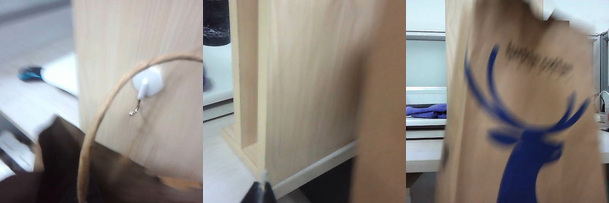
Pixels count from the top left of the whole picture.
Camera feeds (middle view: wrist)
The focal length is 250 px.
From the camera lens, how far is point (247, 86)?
0.289 meters

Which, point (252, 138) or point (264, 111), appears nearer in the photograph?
point (264, 111)

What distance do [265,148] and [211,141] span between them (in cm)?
13.3

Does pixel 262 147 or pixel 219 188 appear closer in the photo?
pixel 262 147

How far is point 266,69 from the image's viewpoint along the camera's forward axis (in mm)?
219

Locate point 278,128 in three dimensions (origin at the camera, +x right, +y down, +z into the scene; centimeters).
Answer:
(-2.8, 2.9, 26.3)

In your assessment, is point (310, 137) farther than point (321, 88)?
Yes

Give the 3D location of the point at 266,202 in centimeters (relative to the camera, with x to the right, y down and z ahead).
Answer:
(-1.3, 3.4, 8.4)

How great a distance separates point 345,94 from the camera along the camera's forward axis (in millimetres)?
319

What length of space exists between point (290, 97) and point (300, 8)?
89 mm

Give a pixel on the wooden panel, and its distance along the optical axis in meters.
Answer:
[309,69], 0.255 meters

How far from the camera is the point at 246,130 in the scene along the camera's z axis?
0.322 m

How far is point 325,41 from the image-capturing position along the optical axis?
252mm

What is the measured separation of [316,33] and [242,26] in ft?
0.256

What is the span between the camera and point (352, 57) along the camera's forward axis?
0.969 feet

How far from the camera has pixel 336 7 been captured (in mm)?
241

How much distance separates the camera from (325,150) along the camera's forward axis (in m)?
0.349

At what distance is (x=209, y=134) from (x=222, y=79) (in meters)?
0.096
